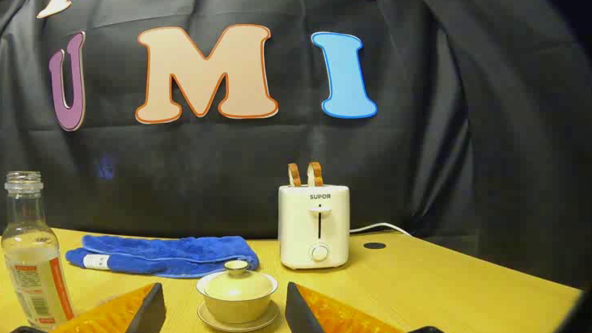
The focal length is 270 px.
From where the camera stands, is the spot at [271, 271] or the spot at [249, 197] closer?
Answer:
spot at [271, 271]
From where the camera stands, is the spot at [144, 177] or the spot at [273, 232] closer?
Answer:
spot at [144, 177]
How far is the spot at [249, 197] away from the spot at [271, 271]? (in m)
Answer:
0.262
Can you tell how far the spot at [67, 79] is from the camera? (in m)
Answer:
0.473
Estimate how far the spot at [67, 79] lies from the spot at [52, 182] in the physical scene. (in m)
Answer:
0.352
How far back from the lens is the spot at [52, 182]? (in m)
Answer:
0.492
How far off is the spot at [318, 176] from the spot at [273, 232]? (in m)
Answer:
0.249
